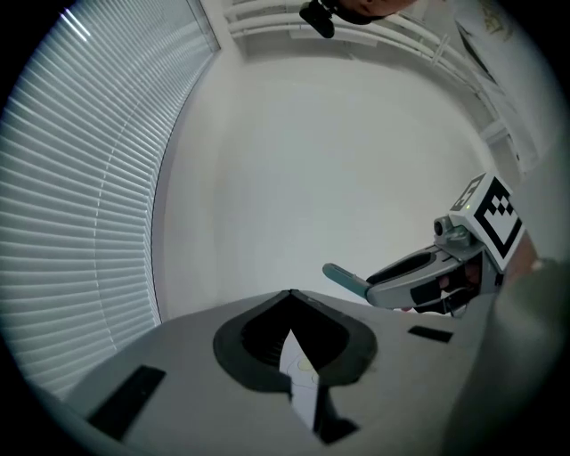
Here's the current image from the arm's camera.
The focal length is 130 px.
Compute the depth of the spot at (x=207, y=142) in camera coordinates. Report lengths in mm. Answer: 520mm
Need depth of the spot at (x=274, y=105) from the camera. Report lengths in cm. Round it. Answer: 62cm
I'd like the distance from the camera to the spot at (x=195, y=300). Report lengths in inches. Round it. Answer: 16in
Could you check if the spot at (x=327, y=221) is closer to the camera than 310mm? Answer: No
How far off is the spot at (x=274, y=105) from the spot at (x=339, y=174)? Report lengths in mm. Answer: 566mm
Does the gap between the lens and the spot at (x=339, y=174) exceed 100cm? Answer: No
